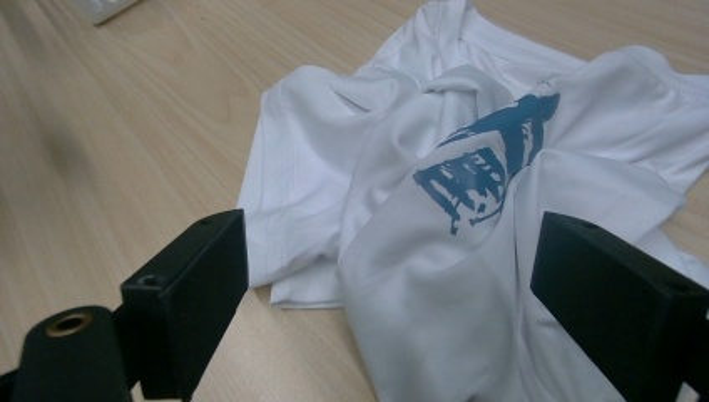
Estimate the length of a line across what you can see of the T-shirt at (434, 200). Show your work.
True size ≈ 18.6 cm
Edge pixels: (239, 200), (683, 200)
Size in pixels = 683 - 239 = 444 px
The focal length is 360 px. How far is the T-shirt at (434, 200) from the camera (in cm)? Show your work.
Depth = focal length × true size / size in pixels = 360 × 18.6 / 444 = 15.1 cm
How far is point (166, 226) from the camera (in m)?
0.193
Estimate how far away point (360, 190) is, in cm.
15.2
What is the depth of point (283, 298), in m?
0.158
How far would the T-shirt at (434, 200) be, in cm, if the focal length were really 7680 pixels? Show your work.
Depth = focal length × true size / size in pixels = 7680 × 18.6 / 444 = 321.7 cm
